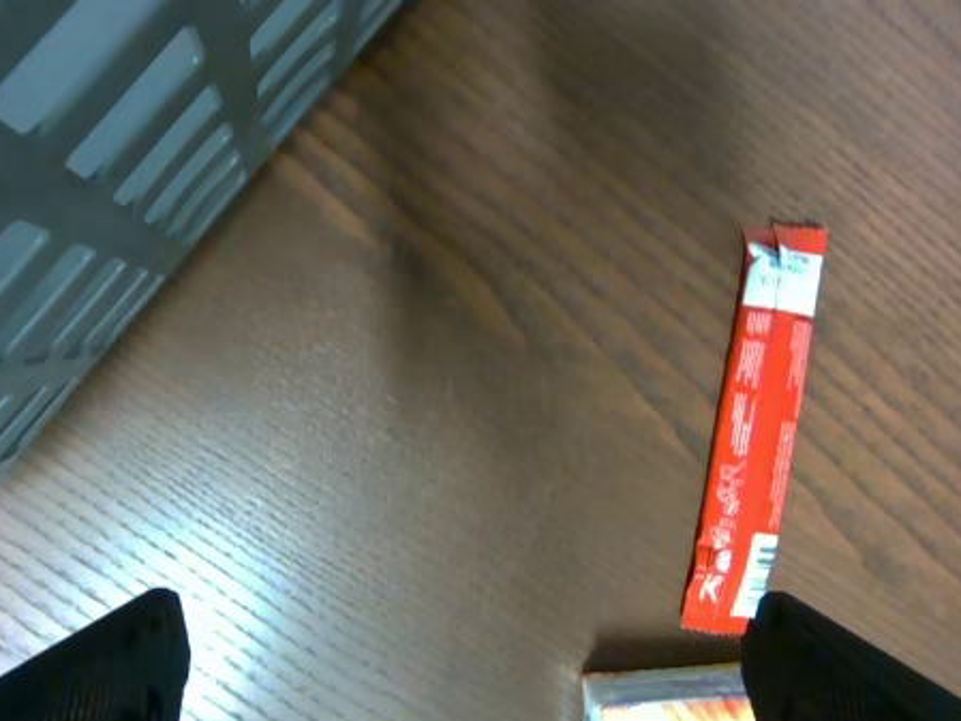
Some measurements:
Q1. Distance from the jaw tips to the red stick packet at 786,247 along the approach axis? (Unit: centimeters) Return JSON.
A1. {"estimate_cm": 18.9}

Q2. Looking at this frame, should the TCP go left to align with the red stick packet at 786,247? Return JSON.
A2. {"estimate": false}

